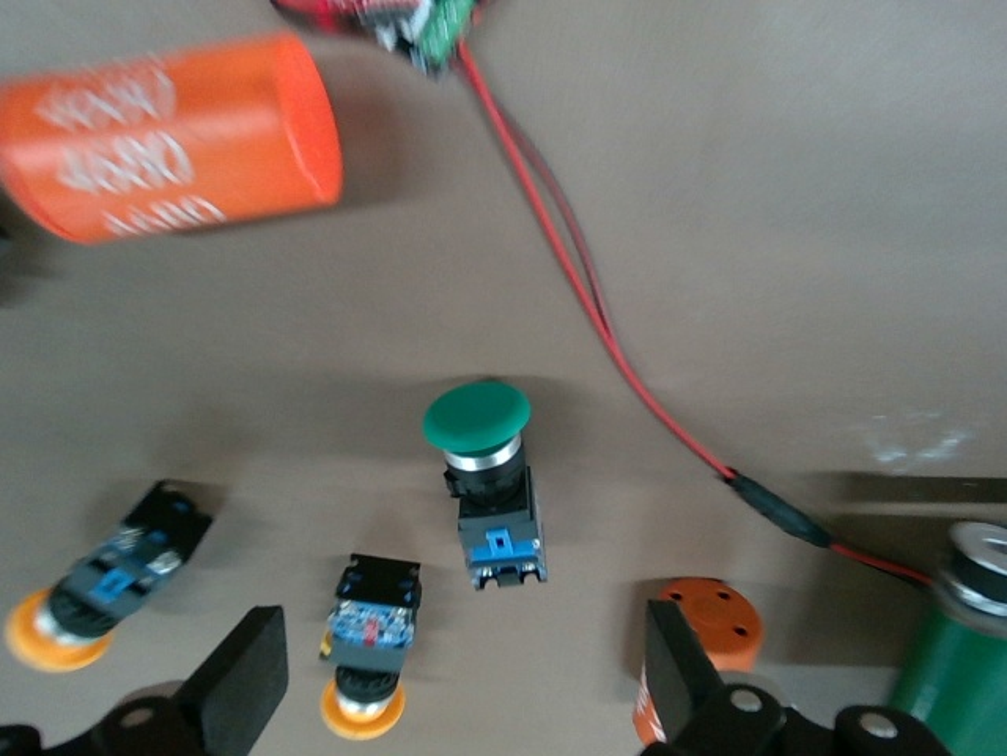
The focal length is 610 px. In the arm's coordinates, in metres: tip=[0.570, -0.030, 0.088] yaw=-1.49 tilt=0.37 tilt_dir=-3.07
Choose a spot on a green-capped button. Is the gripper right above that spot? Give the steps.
Green-capped button: at (479, 471)
Spot straight below the gripper: (479, 482)
Gap right in the image ≈ -0.001 m
Gap up in the image ≈ 0.005 m
Image right, in the arm's axes = (cos(yaw), sin(yaw)) = (cos(-1.49), sin(-1.49)) = (0.081, -0.997)
Image up, in the arm's axes = (-sin(yaw), cos(yaw)) = (0.997, 0.081)
Move = gap right · image right + gap up · image up = -0.001 · (0.081, -0.997) + 0.005 · (0.997, 0.081) = (0.005, 0.001) m
Target = tip + move = (0.570, -0.030) + (0.005, 0.001) = (0.575, -0.029) m
Length of the move = √(0.005² + 0.001²) = 0.005 m
Lined up (within 0.02 m)? 0.005 < 0.02, so yes
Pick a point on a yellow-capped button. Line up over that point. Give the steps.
Yellow-capped button: at (370, 644)
Spot straight below the gripper: (479, 482)
Gap right in the image ≈ -0.051 m
Gap up in the image ≈ -0.087 m
Image right, in the arm's axes = (cos(yaw), sin(yaw)) = (cos(-1.49), sin(-1.49)) = (0.081, -0.997)
Image up, in the arm's axes = (-sin(yaw), cos(yaw)) = (0.997, 0.081)
Move = gap right · image right + gap up · image up = -0.051 · (0.081, -0.997) + (-0.087) · (0.997, 0.081) = (-0.091, 0.044) m
Target = tip + move = (0.570, -0.030) + (-0.091, 0.044) = (0.479, 0.014) m
Length of the move = √((-0.091)² + 0.044²) = 0.101 m
Lined up before moving (within 0.02 m)? 0.101 ≥ 0.02, so no
